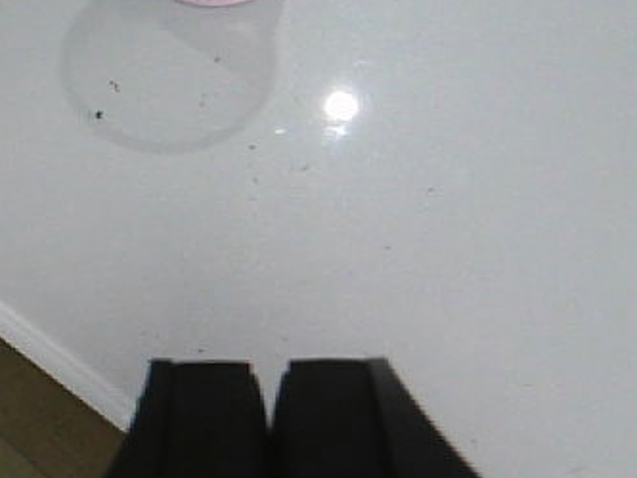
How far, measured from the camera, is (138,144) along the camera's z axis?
0.382 m

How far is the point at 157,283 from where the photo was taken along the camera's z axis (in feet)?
1.172

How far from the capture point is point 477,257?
1.238ft

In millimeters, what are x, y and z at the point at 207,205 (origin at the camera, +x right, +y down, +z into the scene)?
(-44, -13, 374)

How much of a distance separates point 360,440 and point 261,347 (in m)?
0.252

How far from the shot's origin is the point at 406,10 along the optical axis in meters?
0.424

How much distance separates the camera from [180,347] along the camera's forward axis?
348mm

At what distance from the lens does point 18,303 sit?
34.8 cm

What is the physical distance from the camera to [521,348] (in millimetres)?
363

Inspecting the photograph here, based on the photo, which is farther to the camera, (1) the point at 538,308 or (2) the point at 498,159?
(2) the point at 498,159

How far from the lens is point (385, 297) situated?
366 millimetres

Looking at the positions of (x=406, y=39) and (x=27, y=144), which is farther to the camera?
(x=406, y=39)

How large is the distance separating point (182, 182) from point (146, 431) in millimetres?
283

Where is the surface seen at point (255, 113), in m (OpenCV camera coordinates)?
(-0.027, -0.053, 0.394)

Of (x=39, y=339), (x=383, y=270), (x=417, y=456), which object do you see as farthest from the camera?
(x=383, y=270)

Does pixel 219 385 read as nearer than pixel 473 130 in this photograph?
Yes

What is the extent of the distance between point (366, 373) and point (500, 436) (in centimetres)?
24.8

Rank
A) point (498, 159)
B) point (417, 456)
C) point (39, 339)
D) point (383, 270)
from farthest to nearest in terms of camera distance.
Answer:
point (498, 159) → point (383, 270) → point (39, 339) → point (417, 456)

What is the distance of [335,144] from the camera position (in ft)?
1.285

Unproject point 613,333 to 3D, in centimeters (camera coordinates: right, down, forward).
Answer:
(11.1, 3.5, 37.0)

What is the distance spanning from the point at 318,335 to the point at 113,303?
78 mm

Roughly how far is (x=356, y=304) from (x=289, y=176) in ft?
0.197
